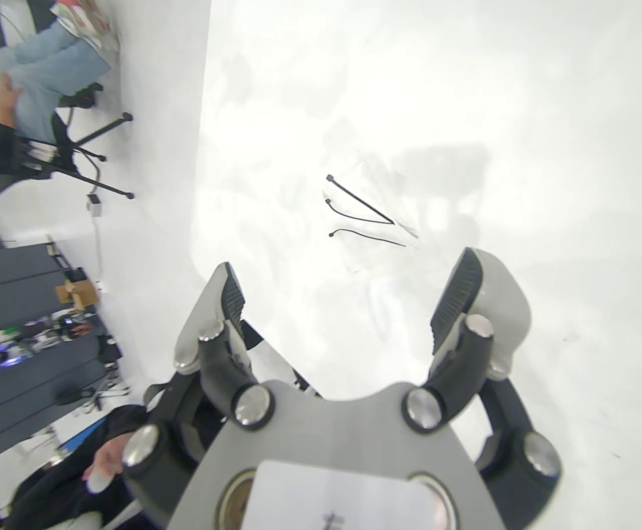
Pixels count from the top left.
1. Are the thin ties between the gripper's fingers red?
No, they're black.
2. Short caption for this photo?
Gripper above black zip ties
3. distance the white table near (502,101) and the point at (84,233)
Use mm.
~4121 mm
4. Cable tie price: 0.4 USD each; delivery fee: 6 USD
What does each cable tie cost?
Each cable tie costs 0.4 USD.
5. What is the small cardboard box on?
The cardboard box is on the dark grey table at the left.
